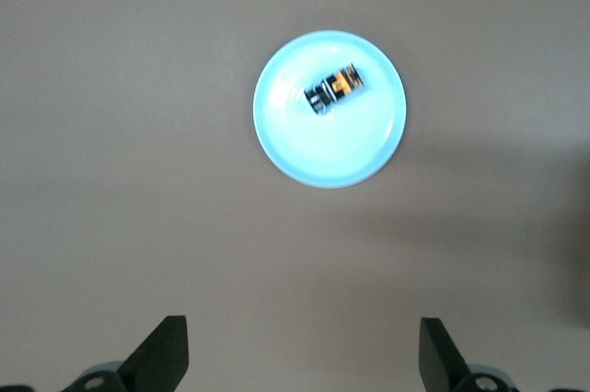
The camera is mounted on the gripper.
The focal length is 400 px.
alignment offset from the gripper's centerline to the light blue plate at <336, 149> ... 1.9 centimeters right / 8.4 centimeters up
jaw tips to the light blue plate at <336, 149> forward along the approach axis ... 34.1 centimeters
